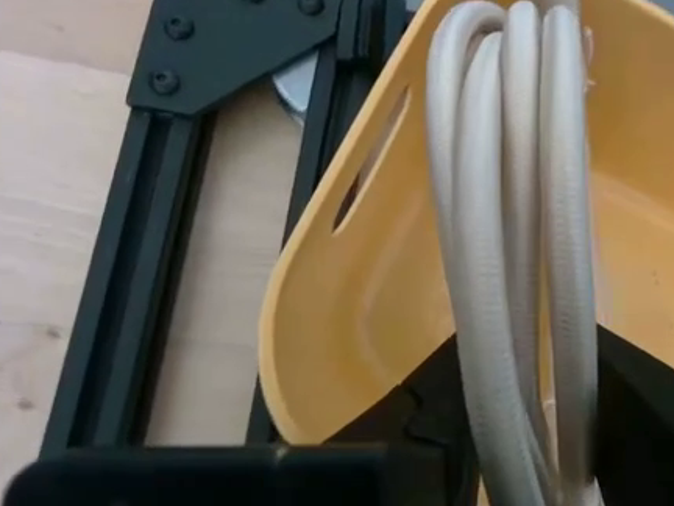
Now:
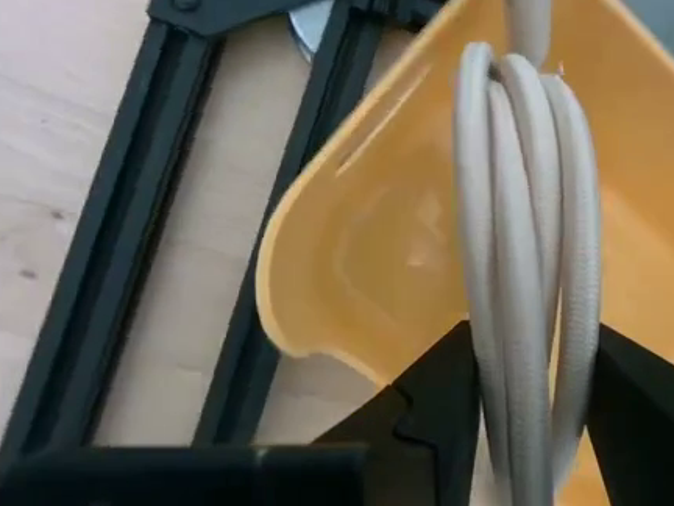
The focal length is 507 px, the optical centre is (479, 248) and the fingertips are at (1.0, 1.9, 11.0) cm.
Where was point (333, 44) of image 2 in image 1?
[323, 98]
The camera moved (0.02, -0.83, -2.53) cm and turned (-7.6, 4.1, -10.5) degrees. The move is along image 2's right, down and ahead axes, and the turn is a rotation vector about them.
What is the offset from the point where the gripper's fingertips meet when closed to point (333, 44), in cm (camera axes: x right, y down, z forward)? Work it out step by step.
In image 1: (323, 98)
Lens distortion: small
With the camera's turn undone = (323, 98) rotated by (7.6, -4.1, 10.5) degrees = (312, -15)
Shift in y = -15 − 44 = -59 px
Pixels from centre = -15 − 248 = -263 px
Depth = (focal length × move down − pixels from centre × move ahead) ÷ shift = (507 × (-0.83) − (-263) × (-2.53)) ÷ (-59) = (-420.81 − 665.39) ÷ (-59) = -1086.2 ÷ (-59) = 18.4 cm
Right of the camera = (x − centre x) × depth ÷ focal length = (333 − 479) × 18.4 ÷ 507 = -5.3 cm
Down from the camera = (y − centre y) × depth ÷ focal length = (44 − 248) × 18.4 ÷ 507 = -7.4 cm
From the fingertips = (right, down, depth) − fingertips = (-5.3, -7.4, 18.4) − (1.0, 1.9, 11.0) = (-6.3, -9.3, 7.4) cm
Would closing now pinch that exact spot? no
